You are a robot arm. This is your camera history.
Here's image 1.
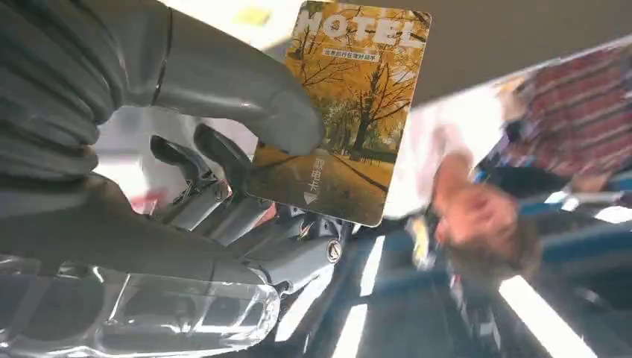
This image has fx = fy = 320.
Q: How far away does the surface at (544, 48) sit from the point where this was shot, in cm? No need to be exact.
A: around 20 centimeters
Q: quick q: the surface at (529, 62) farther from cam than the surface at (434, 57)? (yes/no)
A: no
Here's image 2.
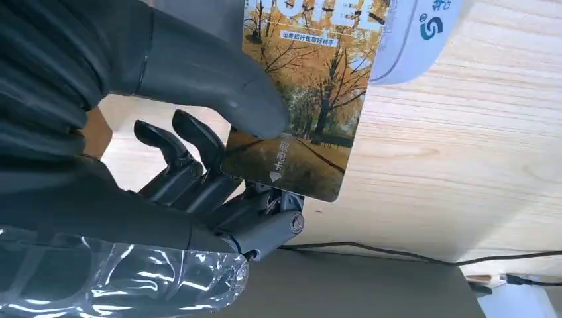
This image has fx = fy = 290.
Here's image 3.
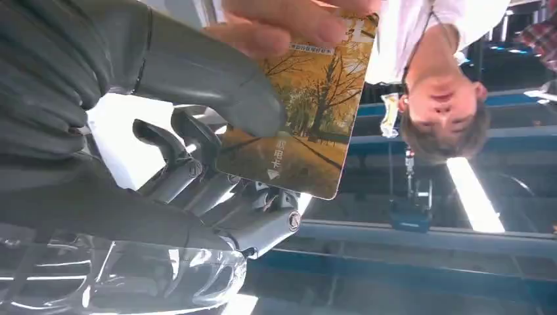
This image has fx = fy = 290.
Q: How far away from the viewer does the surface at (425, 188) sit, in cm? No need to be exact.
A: around 200 centimeters
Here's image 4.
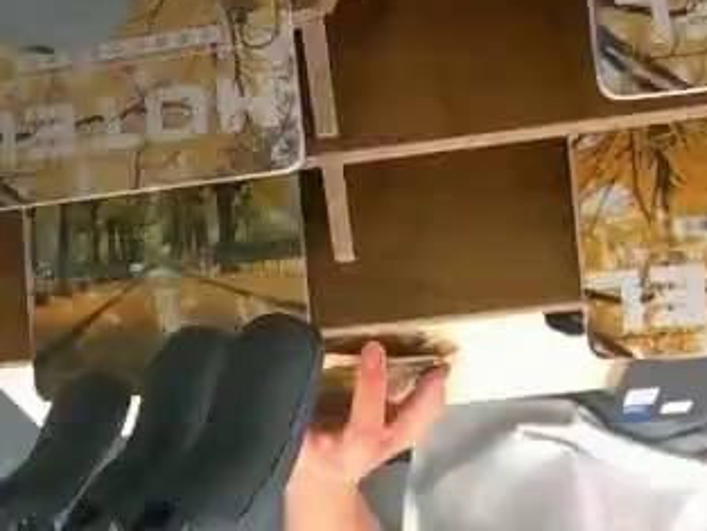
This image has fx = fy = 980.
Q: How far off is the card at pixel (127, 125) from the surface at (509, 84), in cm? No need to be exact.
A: around 7 centimeters
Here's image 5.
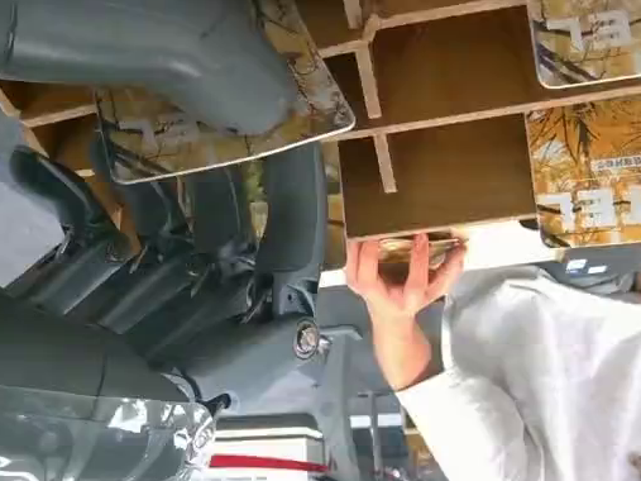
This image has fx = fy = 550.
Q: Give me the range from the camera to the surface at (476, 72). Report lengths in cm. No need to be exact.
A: around 16 centimeters
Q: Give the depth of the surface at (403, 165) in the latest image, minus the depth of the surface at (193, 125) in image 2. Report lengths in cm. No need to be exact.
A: 4 centimeters
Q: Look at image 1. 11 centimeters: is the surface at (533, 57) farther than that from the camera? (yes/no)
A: yes
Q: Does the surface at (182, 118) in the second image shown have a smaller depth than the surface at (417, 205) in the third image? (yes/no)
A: yes
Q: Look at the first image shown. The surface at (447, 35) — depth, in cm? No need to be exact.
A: around 23 centimeters
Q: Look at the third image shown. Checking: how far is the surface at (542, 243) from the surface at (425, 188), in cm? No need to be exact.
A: around 83 centimeters
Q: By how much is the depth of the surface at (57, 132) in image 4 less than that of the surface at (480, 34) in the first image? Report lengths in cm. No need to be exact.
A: 6 centimeters
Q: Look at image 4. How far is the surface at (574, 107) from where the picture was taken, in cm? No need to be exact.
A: around 18 centimeters
